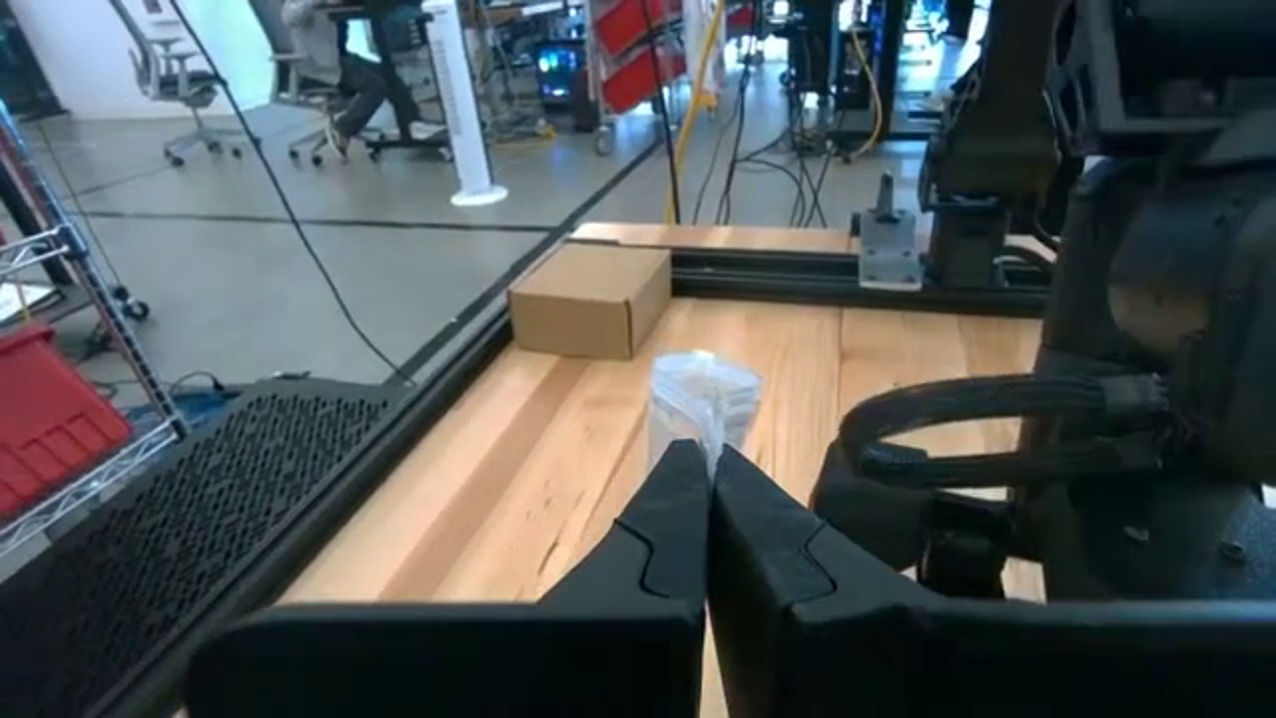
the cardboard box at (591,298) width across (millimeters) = 128
